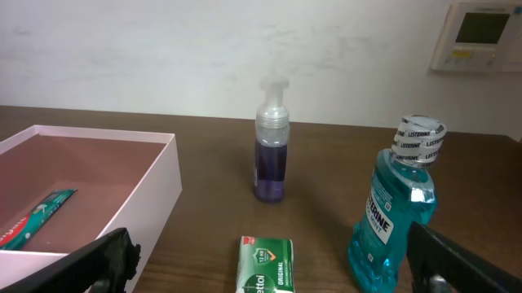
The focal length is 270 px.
Q: If you covered the half of the photo that doesn't show the toothpaste, which half would stay visible, right or left?
A: Left
Q: Going to the toothpaste and then back again, does the gripper move leftward first, in the camera's view?
A: Yes
